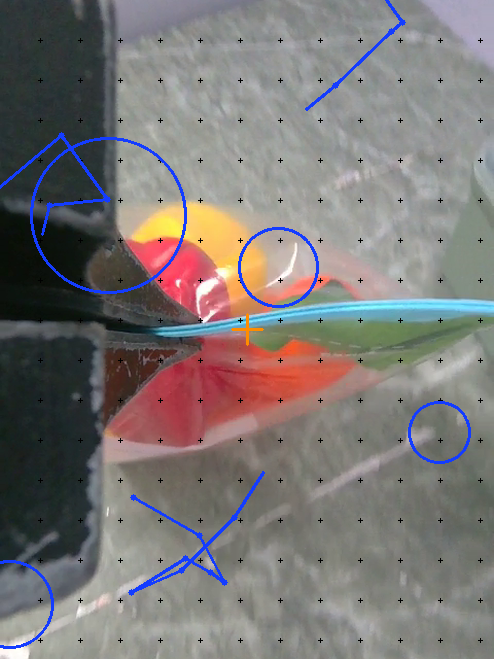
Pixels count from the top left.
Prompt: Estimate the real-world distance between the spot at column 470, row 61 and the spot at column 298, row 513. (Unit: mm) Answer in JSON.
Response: {"result_mm": 486}

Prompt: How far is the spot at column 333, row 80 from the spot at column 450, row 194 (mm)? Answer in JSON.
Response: {"result_mm": 175}

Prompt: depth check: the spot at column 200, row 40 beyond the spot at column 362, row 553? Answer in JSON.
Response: {"result": true}

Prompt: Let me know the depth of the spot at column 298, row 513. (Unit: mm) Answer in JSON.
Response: {"result_mm": 286}

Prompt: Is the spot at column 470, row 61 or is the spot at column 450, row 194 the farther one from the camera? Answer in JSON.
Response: {"result": "spot at column 470, row 61"}

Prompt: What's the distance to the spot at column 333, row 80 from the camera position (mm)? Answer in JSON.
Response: {"result_mm": 467}

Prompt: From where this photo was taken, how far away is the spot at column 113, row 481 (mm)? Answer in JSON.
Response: {"result_mm": 297}

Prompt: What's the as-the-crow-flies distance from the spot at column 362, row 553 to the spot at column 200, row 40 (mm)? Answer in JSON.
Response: {"result_mm": 524}

